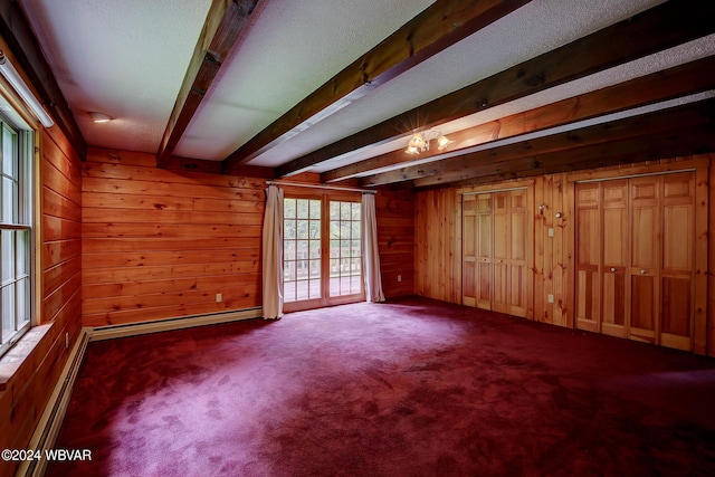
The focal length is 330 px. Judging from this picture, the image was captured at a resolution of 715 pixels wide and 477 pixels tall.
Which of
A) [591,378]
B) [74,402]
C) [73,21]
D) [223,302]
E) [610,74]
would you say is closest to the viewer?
[73,21]

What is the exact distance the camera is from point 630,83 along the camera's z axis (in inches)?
85.1

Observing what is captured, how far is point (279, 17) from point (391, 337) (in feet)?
11.7

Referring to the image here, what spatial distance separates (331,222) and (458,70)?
3969mm

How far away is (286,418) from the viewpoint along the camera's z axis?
238cm

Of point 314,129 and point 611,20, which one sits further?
point 314,129

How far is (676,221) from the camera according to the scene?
12.2 feet

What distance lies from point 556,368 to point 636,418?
868 mm

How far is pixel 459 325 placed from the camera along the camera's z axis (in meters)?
4.67

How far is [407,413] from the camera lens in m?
2.44

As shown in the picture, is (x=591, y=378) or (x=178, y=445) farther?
(x=591, y=378)

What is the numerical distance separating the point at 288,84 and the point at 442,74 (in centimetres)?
101

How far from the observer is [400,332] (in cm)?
439

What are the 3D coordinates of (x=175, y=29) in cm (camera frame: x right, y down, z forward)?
(-90, -103, 165)

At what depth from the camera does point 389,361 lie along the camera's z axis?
11.2 ft

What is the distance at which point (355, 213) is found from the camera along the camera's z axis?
6141mm

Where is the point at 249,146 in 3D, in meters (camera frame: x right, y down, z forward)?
(-1.16, -0.98, 3.58)

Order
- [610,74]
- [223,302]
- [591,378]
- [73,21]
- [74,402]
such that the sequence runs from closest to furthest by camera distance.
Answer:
[73,21], [610,74], [74,402], [591,378], [223,302]

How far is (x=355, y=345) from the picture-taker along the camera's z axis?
12.8ft

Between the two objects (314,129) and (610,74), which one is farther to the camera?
(314,129)

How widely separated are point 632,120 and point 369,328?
3.59 m

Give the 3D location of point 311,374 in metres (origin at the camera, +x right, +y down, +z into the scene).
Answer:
(-0.43, 1.27, 3.11)

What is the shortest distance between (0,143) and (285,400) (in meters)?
2.39
